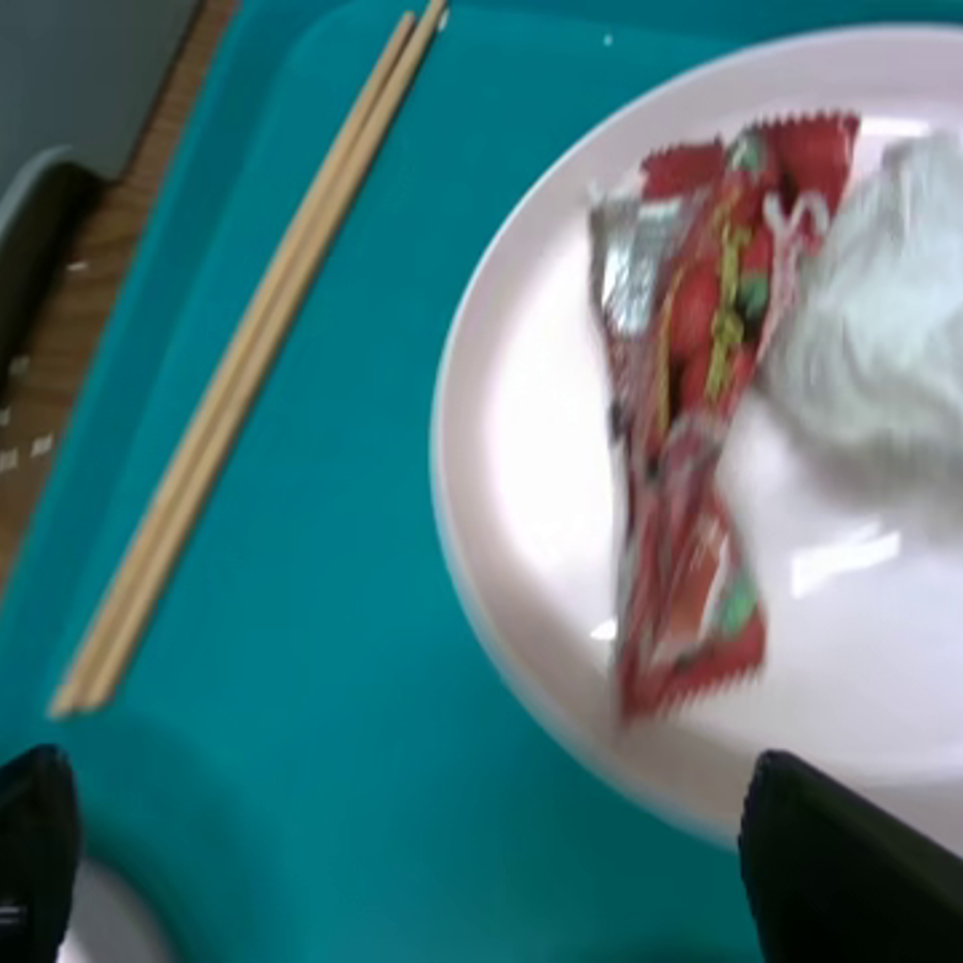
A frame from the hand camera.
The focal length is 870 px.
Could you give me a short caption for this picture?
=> A teal tray holds a pair of wooden chopsticks and a pale plate with a crumpled wrapper and a white wad on it.
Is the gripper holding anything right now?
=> No, the dark gripper fingers are apart and nothing appears to be held between them.
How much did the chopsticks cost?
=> I can't tell what the chopsticks cost from a photo.
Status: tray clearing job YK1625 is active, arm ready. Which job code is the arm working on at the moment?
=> The active job code is YK1625.
Using the camera on the wrist, should the hand be nudged up or down to point right at the white tissue at pixel (x=950, y=322)?
=> up
In 3D, how far are the fingertips from the red wrapper at pixel (x=696, y=402) in cm?
=> 12.6
